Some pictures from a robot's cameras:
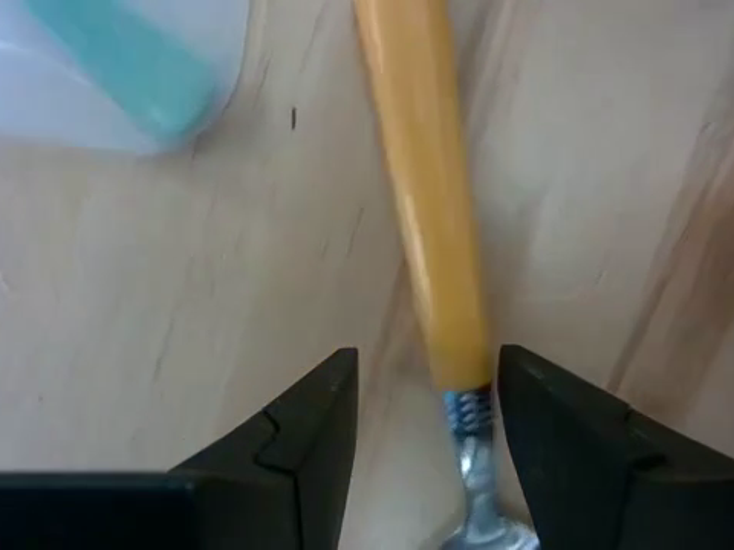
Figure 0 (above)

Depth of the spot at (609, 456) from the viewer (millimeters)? about 62 millimeters
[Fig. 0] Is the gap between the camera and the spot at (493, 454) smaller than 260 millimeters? yep
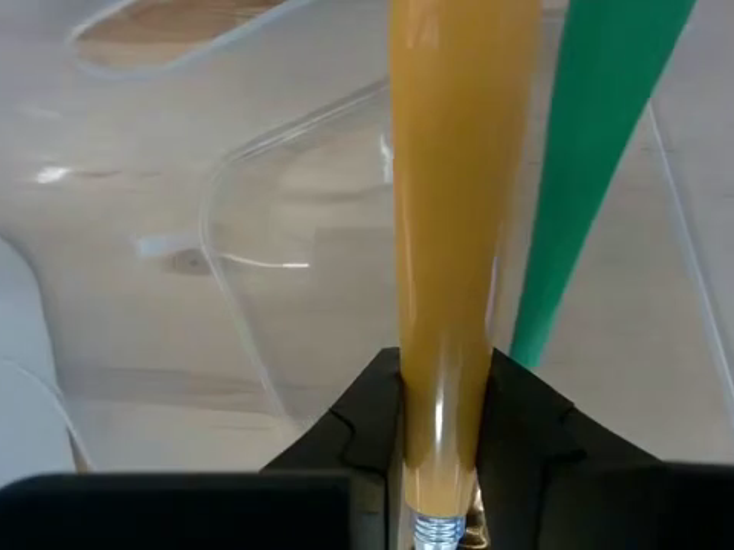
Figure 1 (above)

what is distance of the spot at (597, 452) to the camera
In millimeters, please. about 60 millimeters
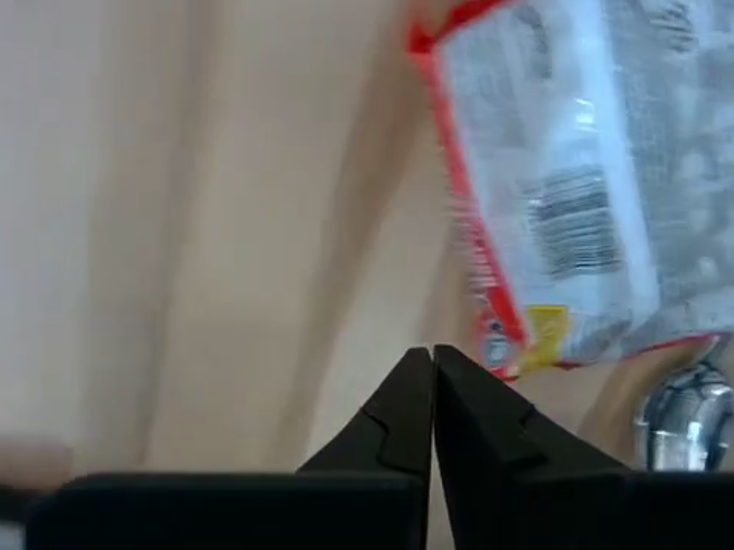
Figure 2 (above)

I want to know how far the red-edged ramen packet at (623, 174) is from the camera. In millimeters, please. about 128 millimeters
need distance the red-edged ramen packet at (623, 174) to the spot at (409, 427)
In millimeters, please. about 97 millimeters
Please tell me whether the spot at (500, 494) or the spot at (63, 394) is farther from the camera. the spot at (63, 394)
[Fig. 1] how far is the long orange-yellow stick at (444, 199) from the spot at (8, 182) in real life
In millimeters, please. about 154 millimeters
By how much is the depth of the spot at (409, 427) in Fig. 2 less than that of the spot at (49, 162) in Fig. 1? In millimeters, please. 84 millimeters
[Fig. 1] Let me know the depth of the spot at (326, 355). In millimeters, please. about 145 millimeters
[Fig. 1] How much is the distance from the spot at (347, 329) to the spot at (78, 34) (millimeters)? about 113 millimeters
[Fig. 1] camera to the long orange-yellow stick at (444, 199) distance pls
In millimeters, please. about 69 millimeters
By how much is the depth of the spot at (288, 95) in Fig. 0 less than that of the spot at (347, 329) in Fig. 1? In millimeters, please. 28 millimeters
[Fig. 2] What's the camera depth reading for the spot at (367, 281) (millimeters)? about 197 millimeters
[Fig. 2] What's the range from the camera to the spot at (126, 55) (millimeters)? about 168 millimeters
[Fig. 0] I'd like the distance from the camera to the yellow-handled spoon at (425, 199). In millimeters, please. about 105 millimeters
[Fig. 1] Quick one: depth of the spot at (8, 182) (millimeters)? about 158 millimeters
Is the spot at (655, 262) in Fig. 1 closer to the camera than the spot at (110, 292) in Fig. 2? yep
